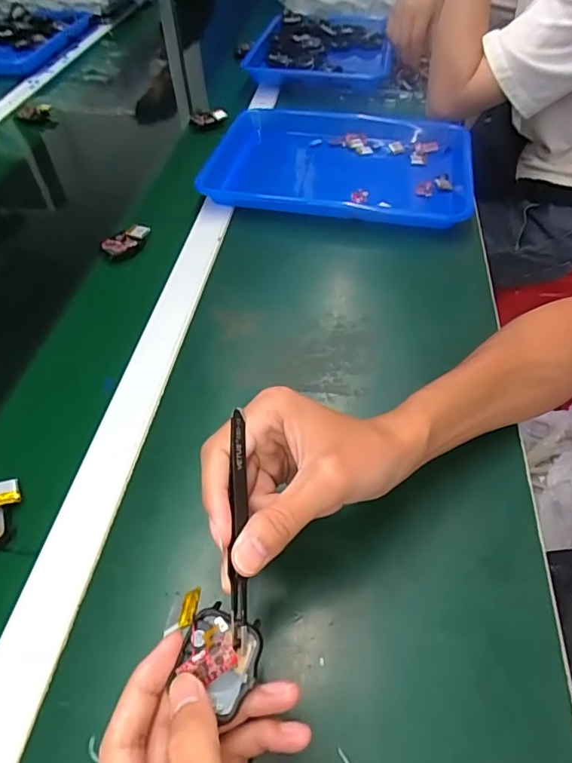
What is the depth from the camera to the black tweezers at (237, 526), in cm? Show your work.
Edges: (239, 409), (237, 648)
Real span across the view ≈ 12.2 cm
Apparent span = √((239 − 237)² + (648 − 409)²) = 239 px
Focal length ≈ 480 px
Distance from the camera = focal length × real span / apparent span = 480 × 12.2 / 239 = 24.5 cm
